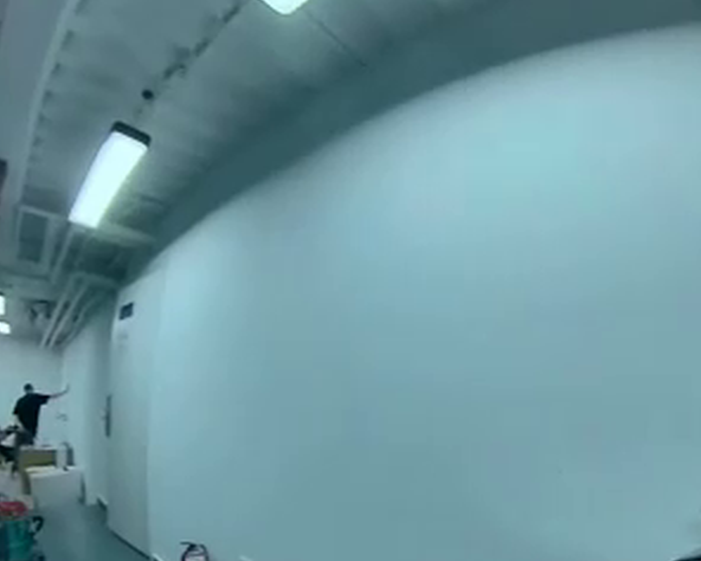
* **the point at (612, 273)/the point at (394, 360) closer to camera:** the point at (612, 273)
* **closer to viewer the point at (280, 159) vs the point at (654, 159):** the point at (654, 159)
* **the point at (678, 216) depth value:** 60.3 centimeters
